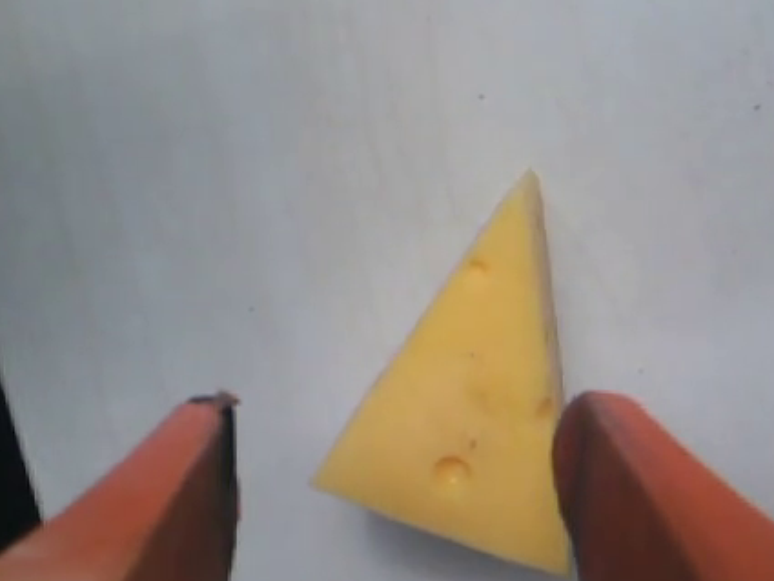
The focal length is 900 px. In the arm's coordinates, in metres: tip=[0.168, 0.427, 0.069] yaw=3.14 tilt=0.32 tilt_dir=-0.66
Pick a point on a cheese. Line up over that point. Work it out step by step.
Cheese: pixel (470, 388)
Where the gripper would land: (464, 360)
Error right in the image ~ 0.001 m
Error up in the image ~ -0.005 m
Image right, in the arm's axes = (cos(yaw), sin(yaw)) = (cos(3.14), sin(3.14)) = (-1.000, 0.002)
Image up, in the arm's axes = (-sin(yaw), cos(yaw)) = (-0.002, -1.000)
Move = error right * image right + error up * image up = 0.001 * (-1.000, 0.002) + (-0.005) * (-0.002, -1.000) = (-0.001, 0.005) m
Target = tip + move = (0.168, 0.427) + (-0.001, 0.005) = (0.167, 0.432) m
Length of the move = sqrt((-0.001)**2 + 0.005**2) = 0.005 m
Lined up to begin with (within 0.02 m)? 0.005 < 0.02, so yes
